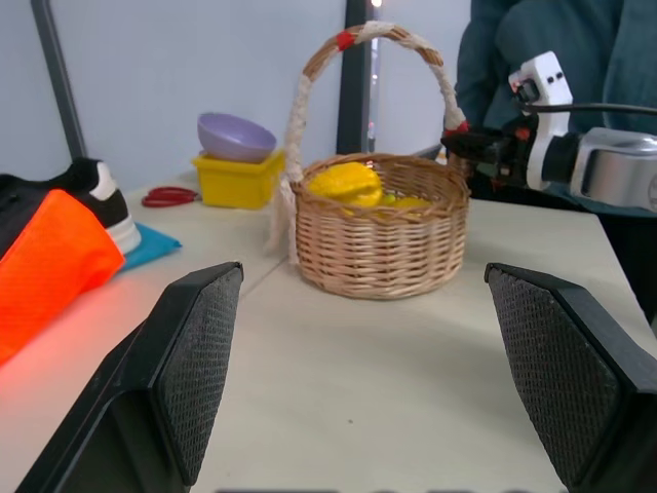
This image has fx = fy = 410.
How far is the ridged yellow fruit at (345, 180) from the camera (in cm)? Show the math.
Actual span ≈ 7.0 cm
Edge pixels: (320, 173), (382, 192)
Span in the image = √((382 − 320)² + (192 − 173)²) = 65 px
Distance from the camera = focal length × actual span ÷ span in the image = 410 × 7.0 ÷ 65 = 44.2 cm
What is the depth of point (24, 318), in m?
0.326
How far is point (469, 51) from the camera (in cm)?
76.4
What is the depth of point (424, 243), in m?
0.378
